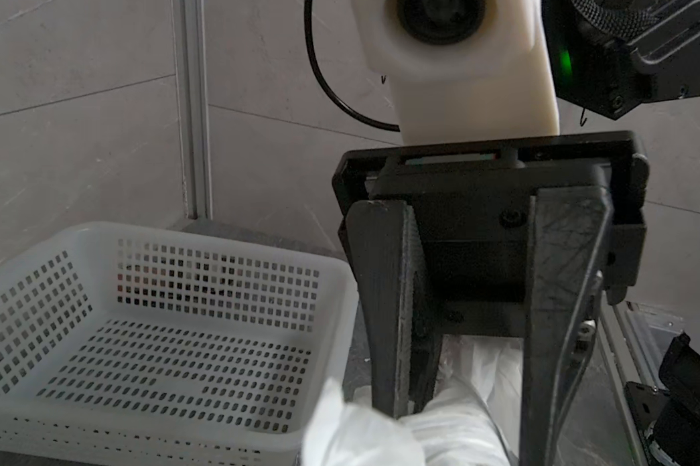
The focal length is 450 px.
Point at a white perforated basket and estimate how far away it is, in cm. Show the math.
Pixel: (140, 348)
Edges: (94, 462), (128, 226)
Size in pixels = √((128 - 94)² + (462 - 226)²) = 238 px
Physical size ≈ 25.6 cm
Depth = focal length · physical size / size in pixels = 450 · 25.6 / 238 = 48.4 cm
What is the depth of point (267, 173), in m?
0.822
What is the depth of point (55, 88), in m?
0.550
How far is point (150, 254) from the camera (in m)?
0.545
